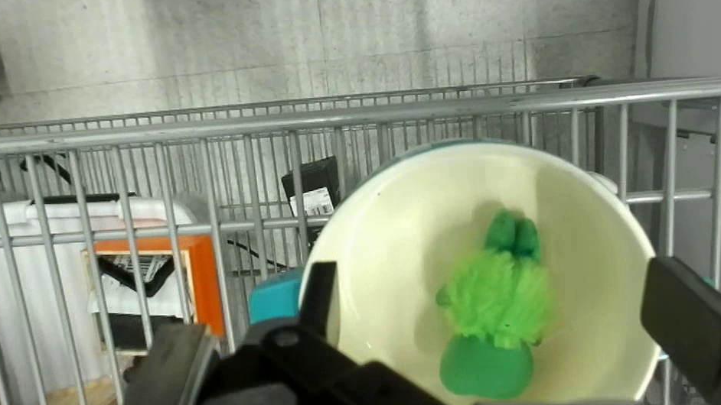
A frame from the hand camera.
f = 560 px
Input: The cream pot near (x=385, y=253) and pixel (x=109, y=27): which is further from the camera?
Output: pixel (x=109, y=27)
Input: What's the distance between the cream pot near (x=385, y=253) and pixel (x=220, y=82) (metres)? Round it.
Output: about 0.81 m
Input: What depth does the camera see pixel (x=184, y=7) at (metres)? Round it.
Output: about 0.97 m
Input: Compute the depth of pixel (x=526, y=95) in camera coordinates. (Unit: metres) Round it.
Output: about 0.26 m
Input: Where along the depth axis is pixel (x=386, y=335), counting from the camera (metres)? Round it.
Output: about 0.25 m
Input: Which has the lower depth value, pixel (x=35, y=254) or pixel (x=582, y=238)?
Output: pixel (x=582, y=238)
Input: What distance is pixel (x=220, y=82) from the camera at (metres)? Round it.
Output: about 0.98 m
